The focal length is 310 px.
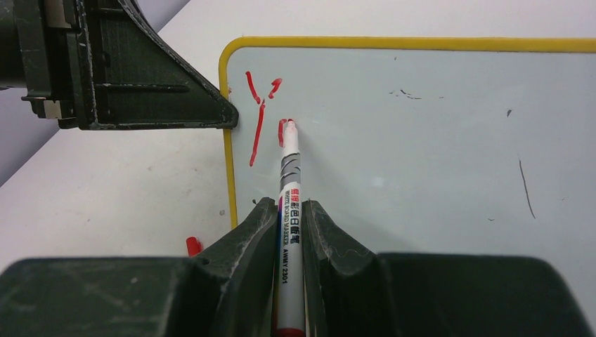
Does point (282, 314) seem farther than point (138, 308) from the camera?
Yes

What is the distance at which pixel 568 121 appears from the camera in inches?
5.34

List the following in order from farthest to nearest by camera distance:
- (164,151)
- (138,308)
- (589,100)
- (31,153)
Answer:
(31,153)
(164,151)
(589,100)
(138,308)

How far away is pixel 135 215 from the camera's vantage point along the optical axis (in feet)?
1.22

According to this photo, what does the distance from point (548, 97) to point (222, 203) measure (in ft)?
0.99

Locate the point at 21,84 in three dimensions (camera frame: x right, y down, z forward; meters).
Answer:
(-0.146, -0.045, 0.160)

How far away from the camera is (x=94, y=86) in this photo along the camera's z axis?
15.7 cm

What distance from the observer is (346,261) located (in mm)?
73

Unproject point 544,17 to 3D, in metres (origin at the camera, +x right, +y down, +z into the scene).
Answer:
(0.317, -0.193, 0.385)

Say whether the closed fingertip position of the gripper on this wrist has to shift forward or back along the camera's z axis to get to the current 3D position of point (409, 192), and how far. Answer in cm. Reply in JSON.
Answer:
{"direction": "forward", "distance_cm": 2.7}

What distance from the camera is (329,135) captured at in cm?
18.2

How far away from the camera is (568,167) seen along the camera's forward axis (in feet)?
0.47

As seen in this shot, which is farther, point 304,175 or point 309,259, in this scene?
point 304,175

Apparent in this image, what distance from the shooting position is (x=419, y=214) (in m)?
0.18

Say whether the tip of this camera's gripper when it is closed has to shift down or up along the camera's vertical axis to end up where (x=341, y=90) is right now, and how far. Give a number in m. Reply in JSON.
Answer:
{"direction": "up", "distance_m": 0.061}

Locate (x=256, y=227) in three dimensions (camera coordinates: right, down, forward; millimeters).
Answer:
(-13, 19, 101)

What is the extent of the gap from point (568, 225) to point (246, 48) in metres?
0.20

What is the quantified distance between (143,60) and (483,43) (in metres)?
0.17

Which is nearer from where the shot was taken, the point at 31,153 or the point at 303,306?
the point at 303,306

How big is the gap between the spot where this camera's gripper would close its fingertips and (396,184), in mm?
68

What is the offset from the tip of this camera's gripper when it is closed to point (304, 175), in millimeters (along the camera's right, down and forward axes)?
(9, -14, 48)

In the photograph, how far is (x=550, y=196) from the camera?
150mm

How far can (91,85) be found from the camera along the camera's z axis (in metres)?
0.16

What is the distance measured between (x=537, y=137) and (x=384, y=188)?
0.08 meters

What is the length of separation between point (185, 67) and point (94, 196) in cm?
32.2

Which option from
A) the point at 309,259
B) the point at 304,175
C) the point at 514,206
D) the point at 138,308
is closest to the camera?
the point at 138,308

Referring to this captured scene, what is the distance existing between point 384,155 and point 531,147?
6.9 centimetres
